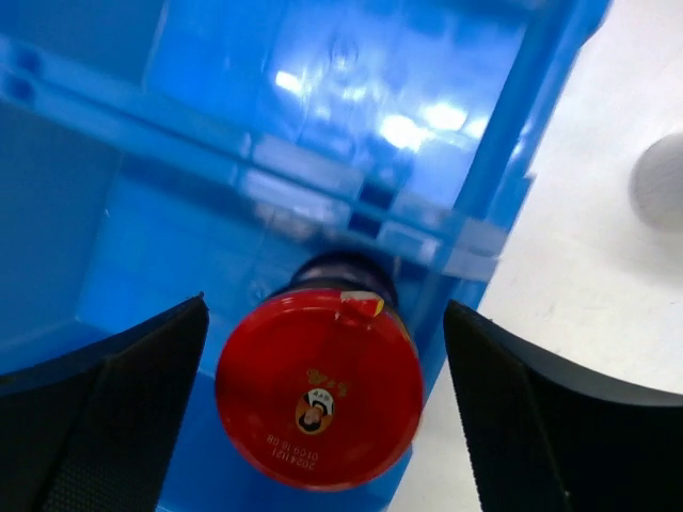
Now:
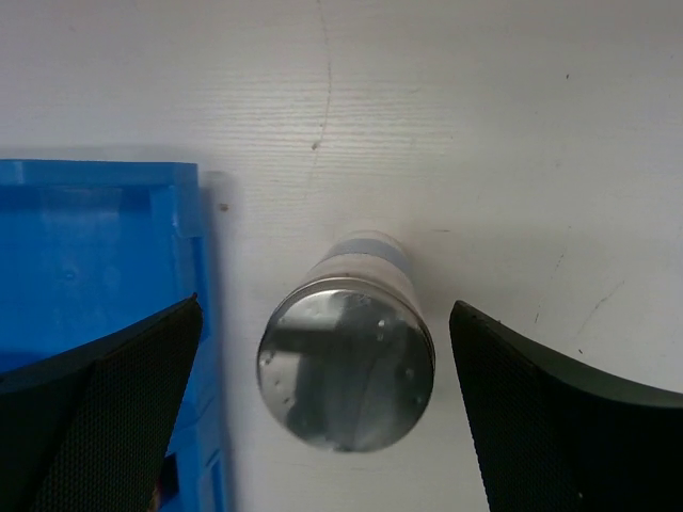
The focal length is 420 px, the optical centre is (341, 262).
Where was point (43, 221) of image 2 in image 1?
out of view
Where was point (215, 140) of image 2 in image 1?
out of view
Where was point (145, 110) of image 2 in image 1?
out of view
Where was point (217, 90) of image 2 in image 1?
out of view
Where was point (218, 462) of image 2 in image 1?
hidden
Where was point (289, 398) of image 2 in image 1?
out of view
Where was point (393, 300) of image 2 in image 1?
out of view
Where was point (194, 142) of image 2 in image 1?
out of view
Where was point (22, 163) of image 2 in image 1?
out of view
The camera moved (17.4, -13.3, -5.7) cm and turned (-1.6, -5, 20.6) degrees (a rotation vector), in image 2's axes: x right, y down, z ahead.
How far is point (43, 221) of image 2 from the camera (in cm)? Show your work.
Match in image 1: out of view, so can't triangulate
Estimated depth ≈ 29.4 cm
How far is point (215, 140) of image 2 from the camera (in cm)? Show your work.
Match in image 1: out of view, so can't triangulate
Estimated depth ≈ 27.4 cm
